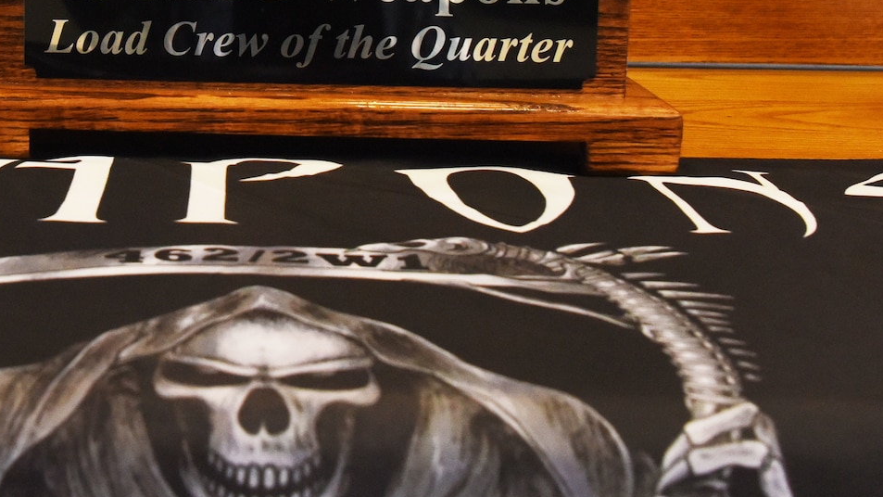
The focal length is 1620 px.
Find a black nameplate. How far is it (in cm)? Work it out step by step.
Location: (308, 14)
Endpoints: (24, 8), (591, 19)
Span in pixels = √((591 − 24)² + (19 − 8)²) = 567 px
Real span ≈ 23.5 cm
Depth = focal length × real span ÷ span in pixels = 1620 × 23.5 ÷ 567 = 67.1 cm
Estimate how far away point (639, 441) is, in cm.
46.8
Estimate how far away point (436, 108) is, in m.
0.666
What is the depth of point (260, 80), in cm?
67.8
